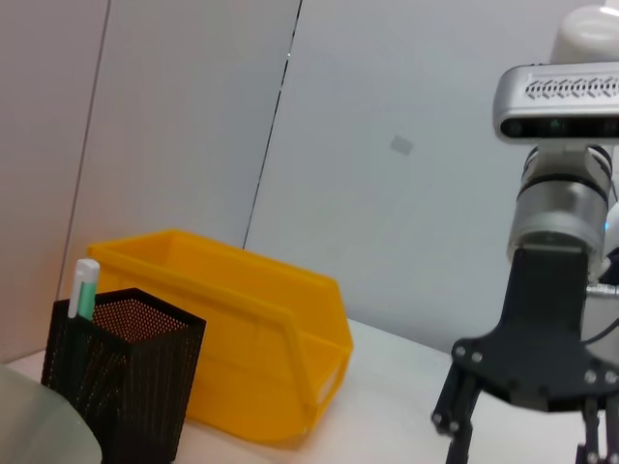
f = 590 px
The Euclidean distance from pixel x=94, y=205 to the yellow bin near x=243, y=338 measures 20.7 centimeters.
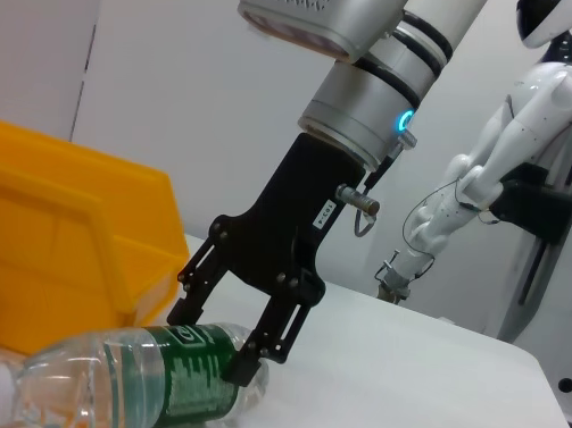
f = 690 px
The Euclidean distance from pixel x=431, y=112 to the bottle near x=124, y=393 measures 219.0 centimeters.
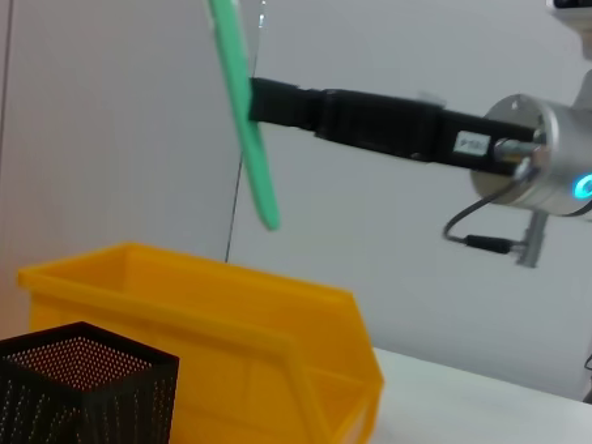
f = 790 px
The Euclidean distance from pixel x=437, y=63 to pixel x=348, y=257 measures 22.6 centimeters.
